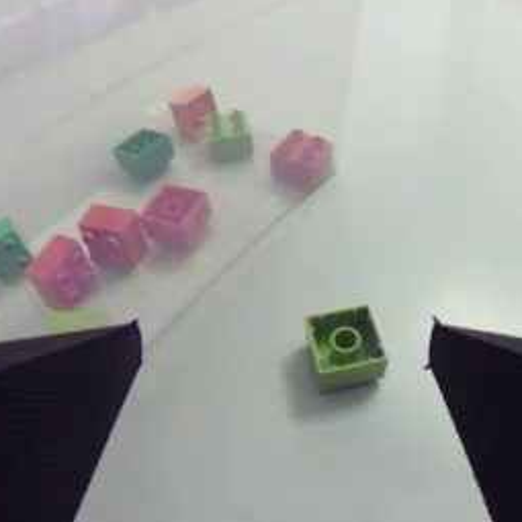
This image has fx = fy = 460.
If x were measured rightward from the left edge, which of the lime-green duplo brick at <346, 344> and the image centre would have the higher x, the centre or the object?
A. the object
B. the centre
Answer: A
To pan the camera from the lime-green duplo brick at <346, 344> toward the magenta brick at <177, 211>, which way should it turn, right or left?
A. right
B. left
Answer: B
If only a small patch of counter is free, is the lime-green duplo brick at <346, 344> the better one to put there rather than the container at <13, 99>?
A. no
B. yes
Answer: B
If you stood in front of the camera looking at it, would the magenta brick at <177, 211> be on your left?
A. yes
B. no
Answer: B
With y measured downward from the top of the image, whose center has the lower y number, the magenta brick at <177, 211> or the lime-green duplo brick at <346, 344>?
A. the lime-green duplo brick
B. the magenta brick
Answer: B
